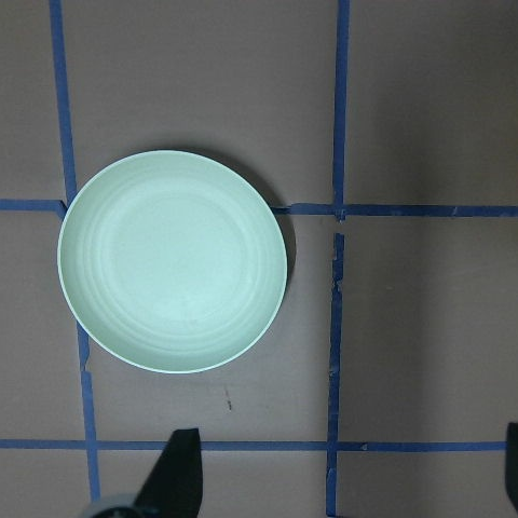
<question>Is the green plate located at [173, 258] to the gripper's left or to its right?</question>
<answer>left</answer>
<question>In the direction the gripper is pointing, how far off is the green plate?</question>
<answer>30.5 centimeters</answer>
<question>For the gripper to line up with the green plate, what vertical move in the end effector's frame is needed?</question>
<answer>up by 2.5 centimeters</answer>
